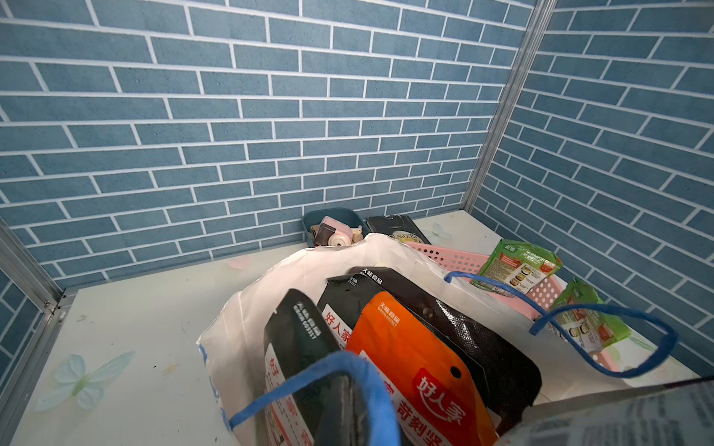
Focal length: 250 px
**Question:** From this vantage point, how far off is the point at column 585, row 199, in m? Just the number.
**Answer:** 0.645

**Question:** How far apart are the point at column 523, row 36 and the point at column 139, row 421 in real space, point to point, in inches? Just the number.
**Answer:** 44.8

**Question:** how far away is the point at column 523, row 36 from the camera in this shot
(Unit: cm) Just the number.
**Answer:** 68.4

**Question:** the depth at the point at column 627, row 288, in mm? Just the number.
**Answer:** 609

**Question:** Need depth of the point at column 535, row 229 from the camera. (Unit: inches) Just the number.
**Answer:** 30.2

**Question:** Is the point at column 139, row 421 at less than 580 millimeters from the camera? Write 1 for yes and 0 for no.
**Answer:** 1

